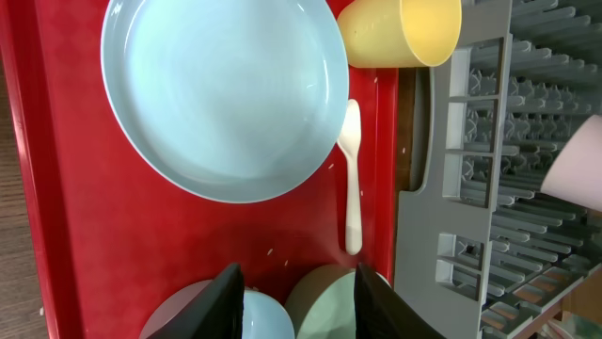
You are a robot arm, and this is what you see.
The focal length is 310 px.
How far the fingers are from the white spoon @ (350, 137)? ~211 millimetres
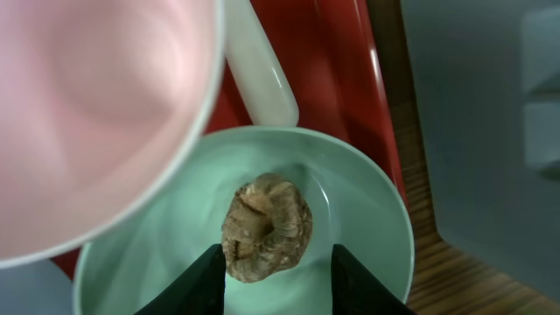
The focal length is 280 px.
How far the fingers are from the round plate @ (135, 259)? ~62 millimetres
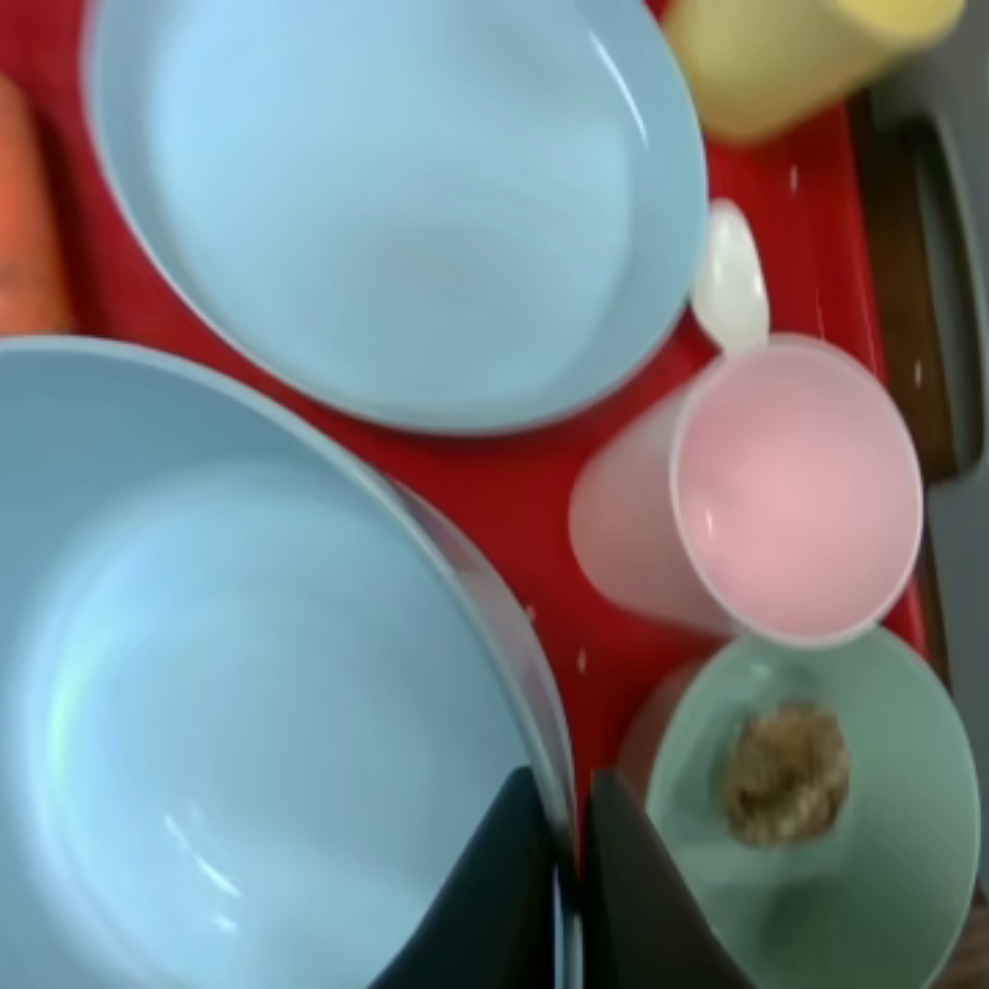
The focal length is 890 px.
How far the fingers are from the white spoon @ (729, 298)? ~242 millimetres
